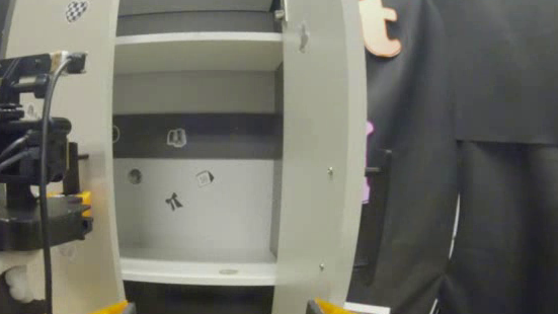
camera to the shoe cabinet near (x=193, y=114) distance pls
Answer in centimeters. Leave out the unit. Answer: 73.2
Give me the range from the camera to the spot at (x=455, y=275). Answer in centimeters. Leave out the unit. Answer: 106.7
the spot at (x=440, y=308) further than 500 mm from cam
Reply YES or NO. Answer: YES
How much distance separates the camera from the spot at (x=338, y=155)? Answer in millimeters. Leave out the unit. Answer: 258
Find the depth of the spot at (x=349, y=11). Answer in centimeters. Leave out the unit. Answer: 23.0
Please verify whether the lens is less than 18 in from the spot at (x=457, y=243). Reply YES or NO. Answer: NO
